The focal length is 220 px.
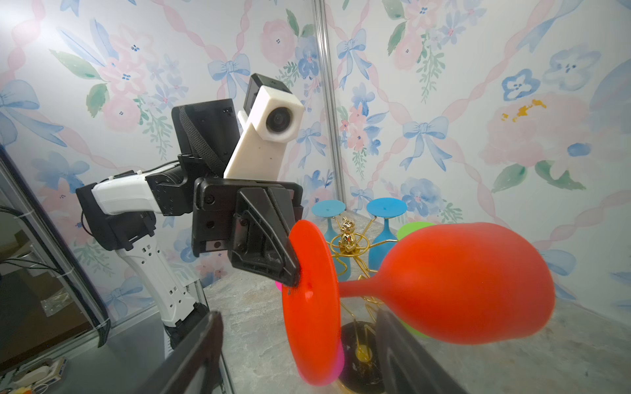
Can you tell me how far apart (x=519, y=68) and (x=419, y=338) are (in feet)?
1.985

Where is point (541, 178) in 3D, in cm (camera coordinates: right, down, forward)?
(55.4, -4.1, 50.9)

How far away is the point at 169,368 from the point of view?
0.213ft

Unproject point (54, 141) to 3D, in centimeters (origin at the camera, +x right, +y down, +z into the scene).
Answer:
(-62.2, -13.2, 55.5)

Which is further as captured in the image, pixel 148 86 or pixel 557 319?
pixel 148 86

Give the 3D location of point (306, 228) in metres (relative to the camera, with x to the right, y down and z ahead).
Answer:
(0.003, 0.016, 0.124)

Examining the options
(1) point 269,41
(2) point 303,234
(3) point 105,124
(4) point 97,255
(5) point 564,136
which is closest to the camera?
(2) point 303,234

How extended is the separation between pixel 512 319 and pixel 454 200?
0.652m

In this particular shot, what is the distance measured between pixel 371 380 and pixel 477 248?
16.59 inches

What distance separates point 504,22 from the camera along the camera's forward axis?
0.481m

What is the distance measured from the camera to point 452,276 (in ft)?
0.458

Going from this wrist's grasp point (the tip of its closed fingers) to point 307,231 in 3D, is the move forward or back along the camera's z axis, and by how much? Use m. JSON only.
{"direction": "forward", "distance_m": 0.028}

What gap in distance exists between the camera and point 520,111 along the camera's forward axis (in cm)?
50.4

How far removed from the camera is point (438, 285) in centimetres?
13.9

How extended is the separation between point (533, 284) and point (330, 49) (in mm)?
956

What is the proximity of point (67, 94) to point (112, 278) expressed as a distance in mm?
503

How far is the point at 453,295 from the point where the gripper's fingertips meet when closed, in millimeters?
103

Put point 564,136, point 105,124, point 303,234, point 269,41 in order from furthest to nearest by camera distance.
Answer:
point 269,41
point 105,124
point 564,136
point 303,234

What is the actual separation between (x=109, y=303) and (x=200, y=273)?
274mm

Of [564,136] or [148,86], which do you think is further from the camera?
[148,86]

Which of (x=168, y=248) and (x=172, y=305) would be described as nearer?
(x=172, y=305)

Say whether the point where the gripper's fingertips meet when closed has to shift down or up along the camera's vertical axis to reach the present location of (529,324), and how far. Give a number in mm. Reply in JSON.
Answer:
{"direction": "down", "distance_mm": 26}

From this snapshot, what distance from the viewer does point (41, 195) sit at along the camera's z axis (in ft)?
1.860

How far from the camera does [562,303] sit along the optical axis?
0.516 meters

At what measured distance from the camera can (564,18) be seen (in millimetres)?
417

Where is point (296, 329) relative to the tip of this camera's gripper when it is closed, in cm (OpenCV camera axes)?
(-0.3, 2.3, 3.6)

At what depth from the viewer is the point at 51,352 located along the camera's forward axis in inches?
26.11
